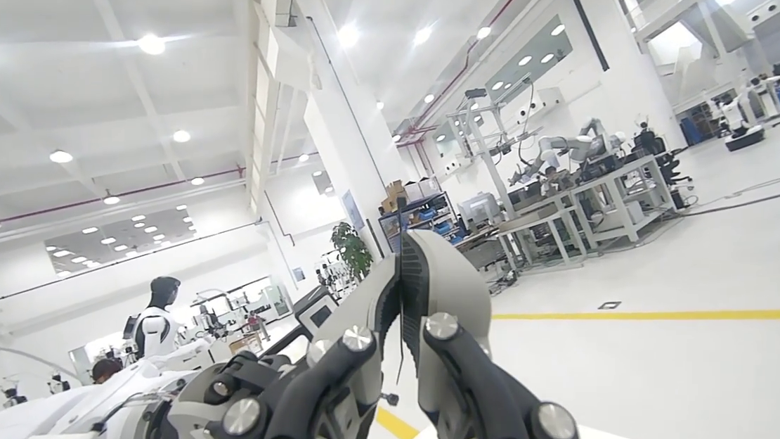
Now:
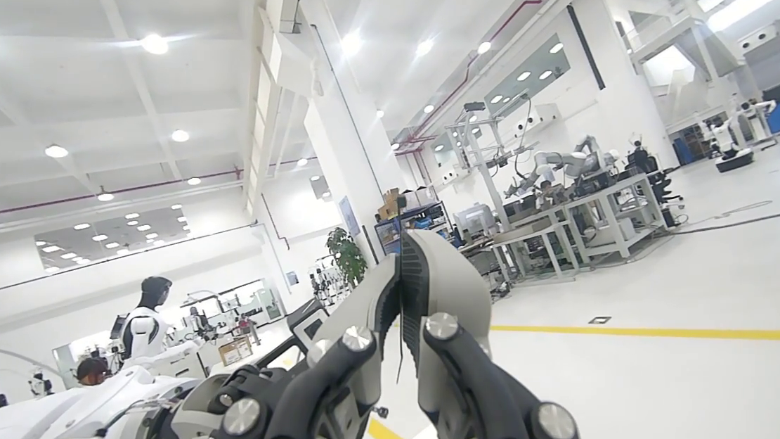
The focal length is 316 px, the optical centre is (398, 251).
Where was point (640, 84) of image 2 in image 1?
[645, 63]
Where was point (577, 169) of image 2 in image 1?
[583, 153]
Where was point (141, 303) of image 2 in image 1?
[151, 303]
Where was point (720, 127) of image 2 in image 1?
[729, 105]
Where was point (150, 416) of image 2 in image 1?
[151, 410]
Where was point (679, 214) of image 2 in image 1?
[689, 195]
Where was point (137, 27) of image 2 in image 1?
[133, 28]
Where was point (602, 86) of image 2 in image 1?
[606, 67]
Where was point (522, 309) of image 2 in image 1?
[530, 297]
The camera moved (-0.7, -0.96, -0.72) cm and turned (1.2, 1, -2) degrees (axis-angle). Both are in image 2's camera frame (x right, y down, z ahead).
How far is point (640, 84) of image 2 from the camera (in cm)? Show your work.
Same point in image 1: (645, 63)
Lens distortion: small
With the camera's turn undone = (645, 63) rotated by (-1.2, -1, 2) degrees = (640, 83)
Shift in y = 83 - 84 = -1 px, too small to triangulate
Depth ~ 473.7 cm
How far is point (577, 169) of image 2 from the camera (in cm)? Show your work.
Same point in image 1: (583, 153)
Lens distortion: small
With the camera's turn undone = (583, 153) rotated by (-1.2, -1, 2) degrees = (578, 167)
Shift in y = 167 - 169 = -2 px, too small to triangulate
Depth ~ 350.0 cm
